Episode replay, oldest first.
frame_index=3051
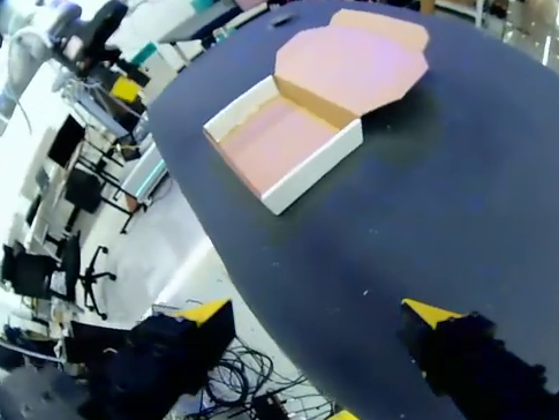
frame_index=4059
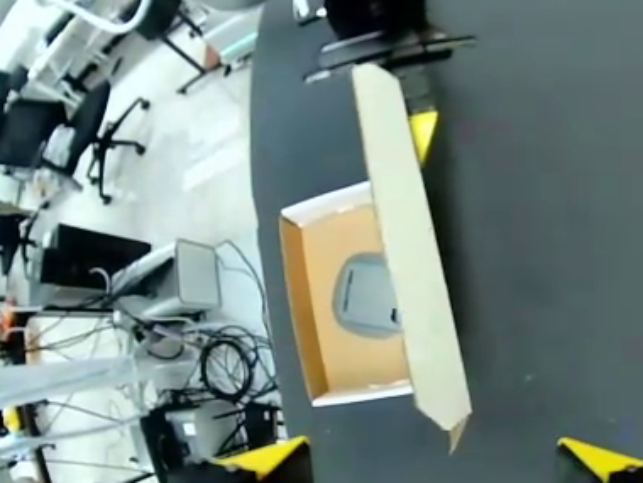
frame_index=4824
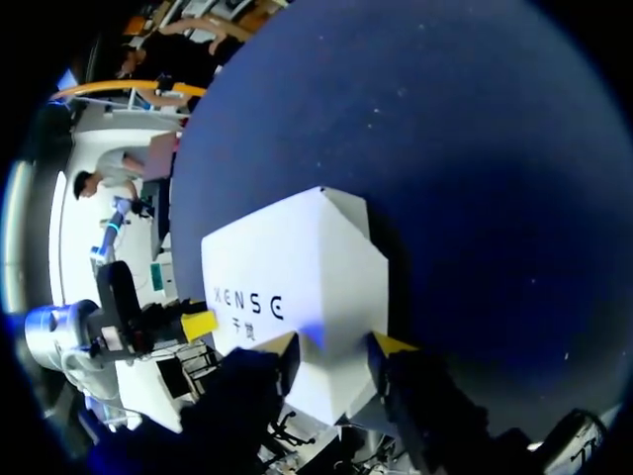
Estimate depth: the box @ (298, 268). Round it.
~0.11 meters.

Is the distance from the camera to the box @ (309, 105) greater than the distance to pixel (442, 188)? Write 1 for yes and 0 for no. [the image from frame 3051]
1

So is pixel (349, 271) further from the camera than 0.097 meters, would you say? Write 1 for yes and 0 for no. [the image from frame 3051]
1

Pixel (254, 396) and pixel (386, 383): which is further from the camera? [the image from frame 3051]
Pixel (254, 396).

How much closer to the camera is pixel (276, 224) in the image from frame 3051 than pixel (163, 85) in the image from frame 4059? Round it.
1.74 meters.

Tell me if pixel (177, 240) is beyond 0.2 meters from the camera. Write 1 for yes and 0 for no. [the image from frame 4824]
1

